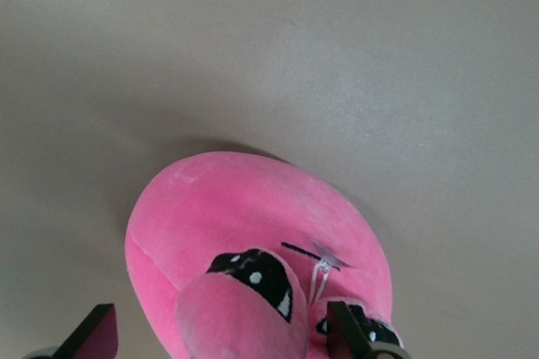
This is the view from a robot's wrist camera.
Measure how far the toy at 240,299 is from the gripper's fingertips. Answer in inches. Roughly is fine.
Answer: Around 1 inch, I'd say.
